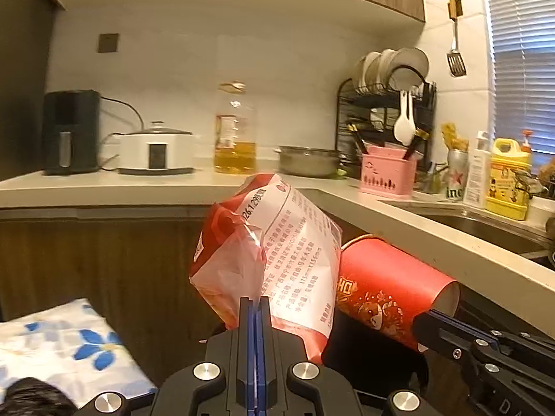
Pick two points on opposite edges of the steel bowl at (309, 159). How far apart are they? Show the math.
Real size: about 23.6 cm
Edges: (278, 159), (339, 165)
Size in pixels = sqrt((339 - 278)^2 + (165 - 159)^2) = 61 px
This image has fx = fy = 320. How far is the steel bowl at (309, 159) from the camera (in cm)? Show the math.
Depth = focal length * real size / size in pixels = 320 * 23.6 / 61 = 123.8 cm
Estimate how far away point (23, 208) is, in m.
0.685
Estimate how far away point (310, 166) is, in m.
1.173
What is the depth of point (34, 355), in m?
0.335
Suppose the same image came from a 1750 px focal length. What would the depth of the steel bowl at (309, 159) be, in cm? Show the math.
Depth = focal length * real size / size in pixels = 1750 * 23.6 / 61 = 677.0 cm
